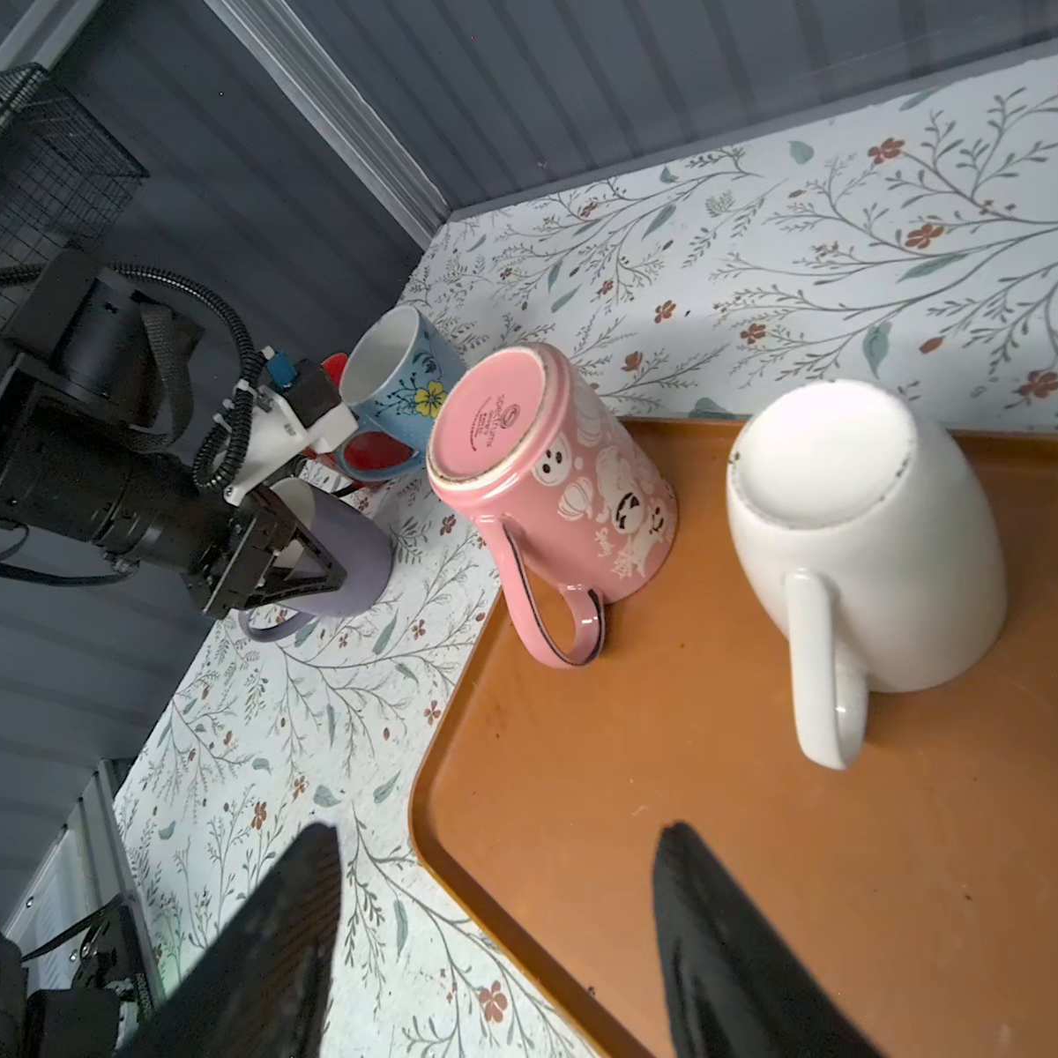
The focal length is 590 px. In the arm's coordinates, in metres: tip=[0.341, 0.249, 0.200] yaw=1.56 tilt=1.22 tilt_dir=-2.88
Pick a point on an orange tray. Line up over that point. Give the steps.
Orange tray: pixel (936, 875)
Going straight down, the gripper lands at: (812, 950)
Error right in the picture: about 0.045 m
Error up in the picture: about 0.017 m
Picture right, in the arm's axes = (cos(yaw), sin(yaw)) = (cos(1.56), sin(1.56)) = (0.011, 1.000)
Picture up, in the arm's axes = (-sin(yaw), cos(yaw)) = (-1.000, 0.011)
Move = error right * picture right + error up * picture up = 0.045 * (0.011, 1.000) + 0.017 * (-1.000, 0.011) = (-0.017, 0.045) m
Target = tip + move = (0.341, 0.249) + (-0.017, 0.045) = (0.324, 0.294) m
Distance to move = sqrt((-0.017)^2 + 0.045^2) = 0.048 m
Lined up before the move (within 0.02 m)? 0.048 >= 0.02, so no
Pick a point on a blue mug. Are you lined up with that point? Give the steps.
Blue mug: pixel (401, 376)
Going straight down, the gripper lands at: (812, 950)
Error right in the picture: about -0.147 m
Error up in the picture: about 0.297 m
Picture right, in the arm's axes = (cos(yaw), sin(yaw)) = (cos(1.56), sin(1.56)) = (0.011, 1.000)
Picture up, in the arm's axes = (-sin(yaw), cos(yaw)) = (-1.000, 0.011)
Move = error right * picture right + error up * picture up = -0.147 * (0.011, 1.000) + 0.297 * (-1.000, 0.011) = (-0.299, -0.144) m
Target = tip + move = (0.341, 0.249) + (-0.299, -0.144) = (0.042, 0.105) m
Distance to move = sqrt((-0.299)^2 + (-0.144)^2) = 0.332 m
Lined up (within 0.02 m)? 0.332 >= 0.02, so no
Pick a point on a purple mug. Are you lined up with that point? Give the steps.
Purple mug: pixel (343, 526)
Going straight down, the gripper lands at: (812, 950)
Error right in the picture: about -0.237 m
Error up in the picture: about 0.245 m
Picture right, in the arm's axes = (cos(yaw), sin(yaw)) = (cos(1.56), sin(1.56)) = (0.011, 1.000)
Picture up, in the arm's axes = (-sin(yaw), cos(yaw)) = (-1.000, 0.011)
Move = error right * picture right + error up * picture up = -0.237 * (0.011, 1.000) + 0.245 * (-1.000, 0.011) = (-0.248, -0.234) m
Target = tip + move = (0.341, 0.249) + (-0.248, -0.234) = (0.093, 0.015) m
Distance to move = sqrt((-0.248)^2 + (-0.234)^2) = 0.341 m
Lined up (within 0.02 m)? 0.341 >= 0.02, so no
